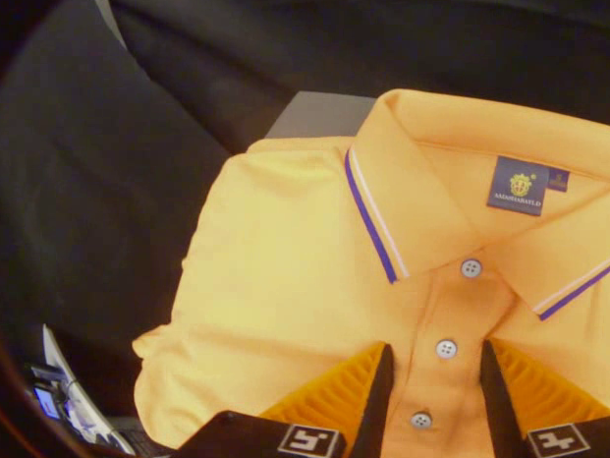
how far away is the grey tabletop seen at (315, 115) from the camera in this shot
roughly 0.261 m
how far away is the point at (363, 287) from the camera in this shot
roughly 0.189 m
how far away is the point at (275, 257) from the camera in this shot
roughly 0.219 m
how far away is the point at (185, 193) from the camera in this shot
roughly 0.934 m
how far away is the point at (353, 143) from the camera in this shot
roughly 0.227 m
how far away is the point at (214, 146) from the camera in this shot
roughly 0.963 m
